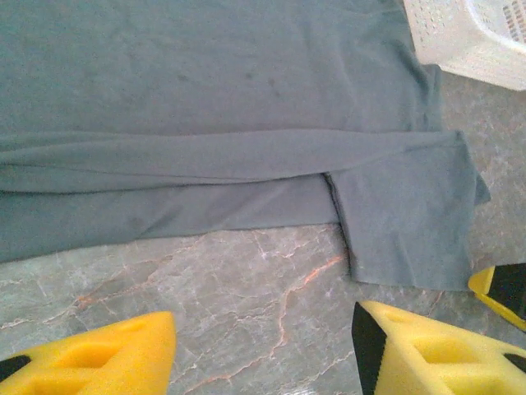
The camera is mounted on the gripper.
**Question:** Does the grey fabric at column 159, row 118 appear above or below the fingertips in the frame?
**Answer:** Above.

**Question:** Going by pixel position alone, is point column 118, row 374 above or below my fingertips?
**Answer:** Below.

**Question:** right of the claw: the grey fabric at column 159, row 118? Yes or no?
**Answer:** No.

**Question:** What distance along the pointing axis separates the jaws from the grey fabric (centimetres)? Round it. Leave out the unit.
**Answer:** 22

